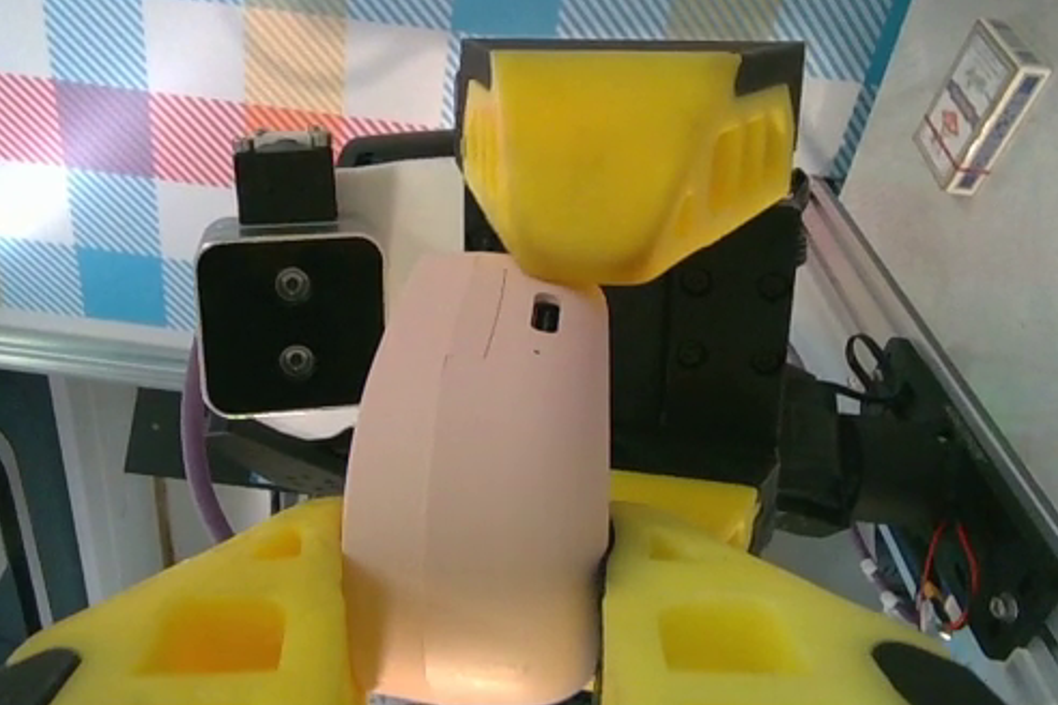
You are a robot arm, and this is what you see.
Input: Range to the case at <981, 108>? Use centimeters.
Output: That's 48.0 cm.
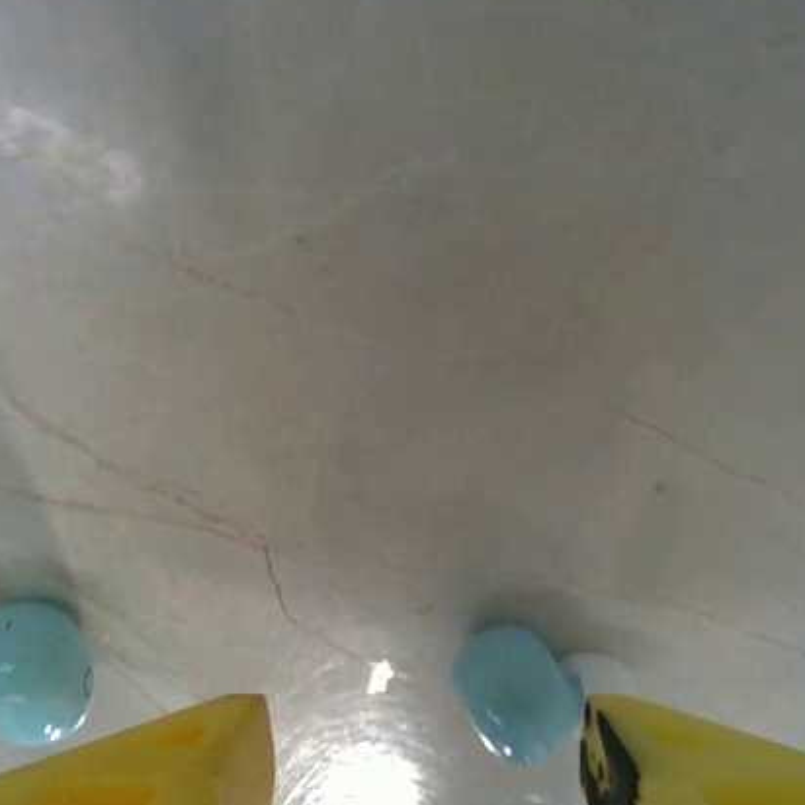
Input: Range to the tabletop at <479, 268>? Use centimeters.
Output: That's 7.2 cm.
